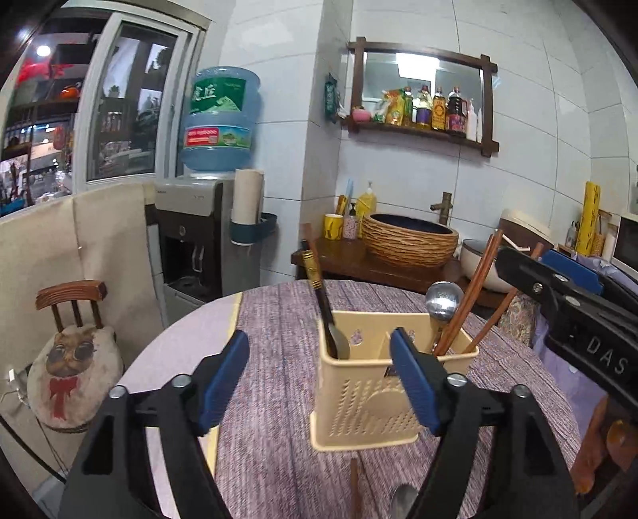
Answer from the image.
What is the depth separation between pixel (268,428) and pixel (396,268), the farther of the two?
55.9 centimeters

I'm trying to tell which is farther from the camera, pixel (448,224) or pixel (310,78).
Pixel (448,224)

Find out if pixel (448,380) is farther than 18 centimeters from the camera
No

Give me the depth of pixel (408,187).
106.8 centimeters

